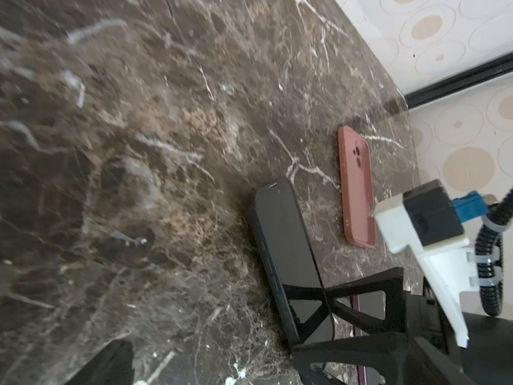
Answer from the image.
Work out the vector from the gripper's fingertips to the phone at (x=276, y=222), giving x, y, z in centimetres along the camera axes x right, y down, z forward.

(1.0, -2.7, 14.7)

